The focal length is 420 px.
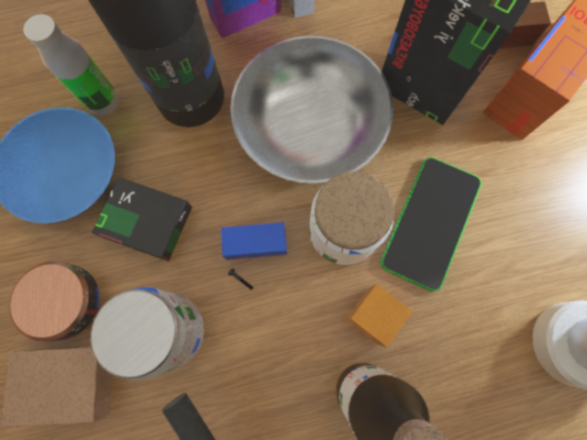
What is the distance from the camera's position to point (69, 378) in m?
0.428

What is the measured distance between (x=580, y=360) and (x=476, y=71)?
0.309m

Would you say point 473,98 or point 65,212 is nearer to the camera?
point 65,212

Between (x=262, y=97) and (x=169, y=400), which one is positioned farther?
(x=262, y=97)

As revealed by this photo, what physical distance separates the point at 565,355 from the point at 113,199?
20.28 inches

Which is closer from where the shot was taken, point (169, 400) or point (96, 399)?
point (96, 399)

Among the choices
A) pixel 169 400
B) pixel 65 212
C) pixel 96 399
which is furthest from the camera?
pixel 65 212

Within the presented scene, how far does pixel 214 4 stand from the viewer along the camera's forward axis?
1.661ft

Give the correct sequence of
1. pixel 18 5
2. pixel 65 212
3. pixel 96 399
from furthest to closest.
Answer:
pixel 18 5 > pixel 65 212 > pixel 96 399

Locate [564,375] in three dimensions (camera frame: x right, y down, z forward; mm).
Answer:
(277, 159, 431)

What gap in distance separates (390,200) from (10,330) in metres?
0.444

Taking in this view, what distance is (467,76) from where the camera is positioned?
1.434 feet

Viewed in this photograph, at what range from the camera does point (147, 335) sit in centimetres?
37.5

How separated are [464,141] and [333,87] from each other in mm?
178

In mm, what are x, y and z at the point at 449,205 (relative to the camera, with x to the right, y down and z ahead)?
(185, -17, 500)

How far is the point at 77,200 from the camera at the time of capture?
508 millimetres

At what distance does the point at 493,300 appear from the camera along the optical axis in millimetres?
481

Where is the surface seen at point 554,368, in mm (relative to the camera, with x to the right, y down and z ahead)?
(271, 154, 438)

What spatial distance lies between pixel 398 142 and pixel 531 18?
222mm

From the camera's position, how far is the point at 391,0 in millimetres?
580

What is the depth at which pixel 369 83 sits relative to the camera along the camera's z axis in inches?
20.35

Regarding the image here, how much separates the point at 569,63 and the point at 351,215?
0.288 meters

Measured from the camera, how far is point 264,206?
0.510 meters
